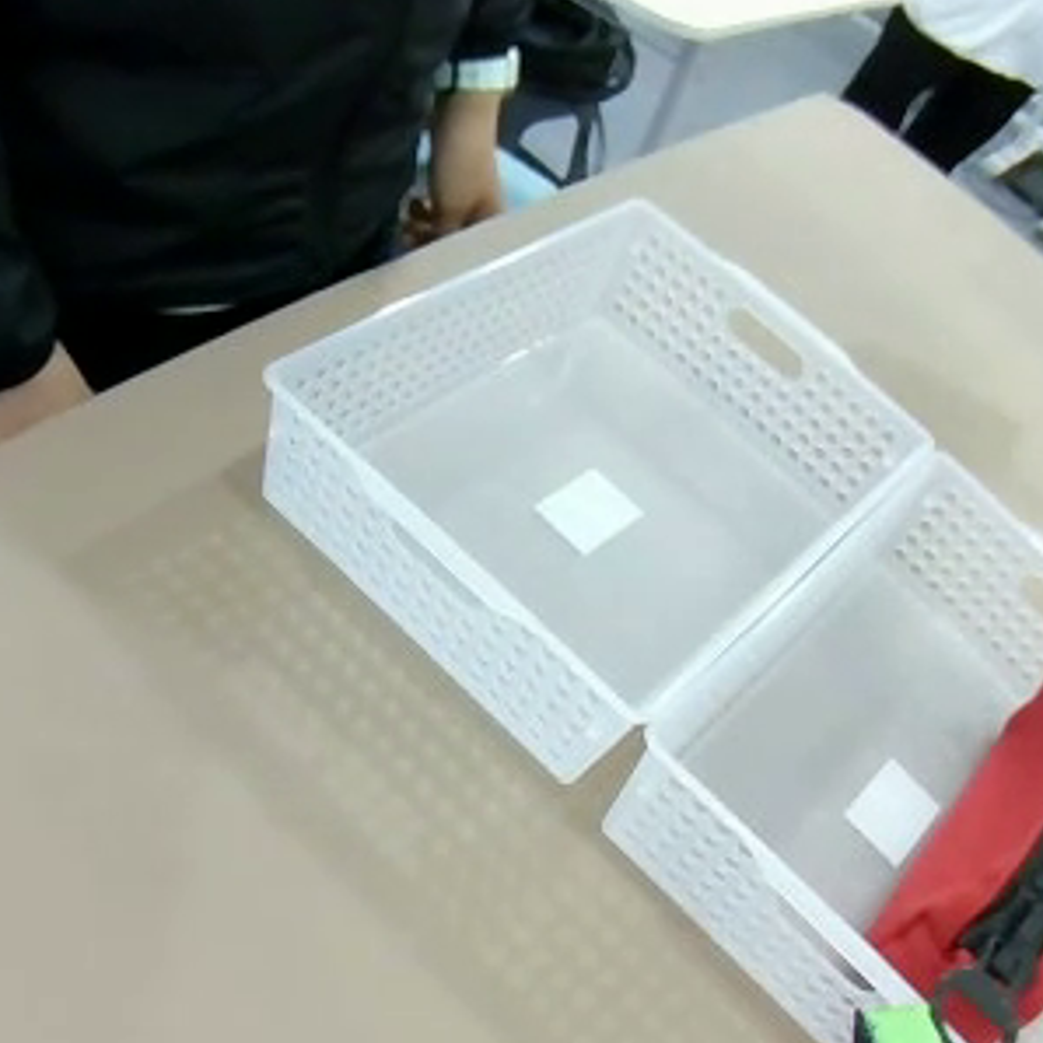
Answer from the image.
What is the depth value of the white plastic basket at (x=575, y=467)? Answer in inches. 24.9 inches
